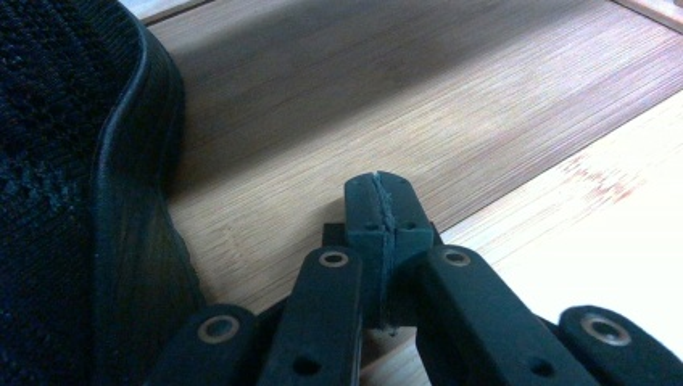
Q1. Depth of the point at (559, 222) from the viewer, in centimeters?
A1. 11.0 centimeters

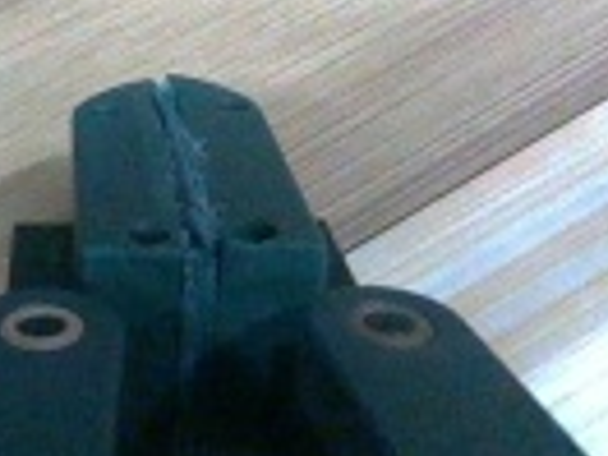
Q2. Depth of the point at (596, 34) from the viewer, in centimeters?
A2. 13.5 centimeters

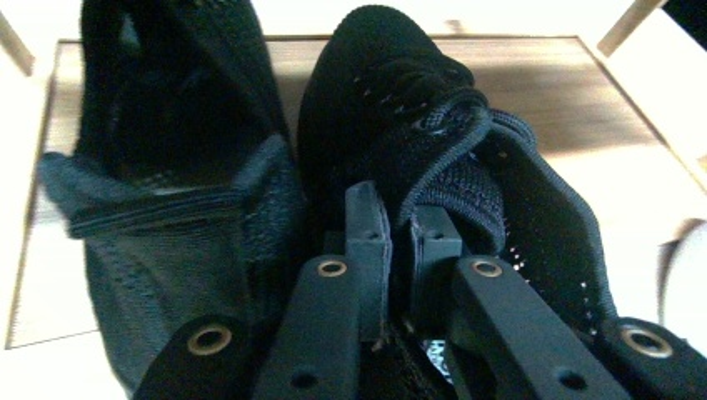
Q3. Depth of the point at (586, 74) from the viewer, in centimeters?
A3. 32.0 centimeters

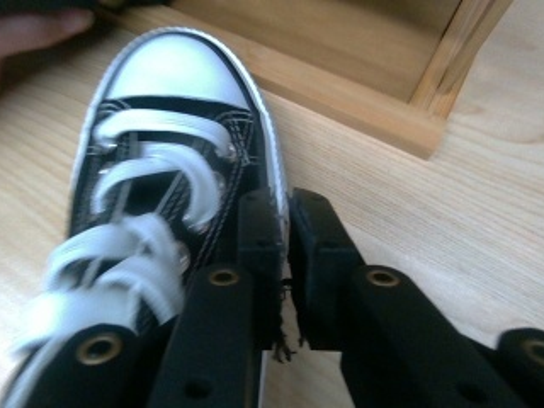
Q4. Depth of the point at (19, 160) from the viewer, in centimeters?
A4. 18.7 centimeters

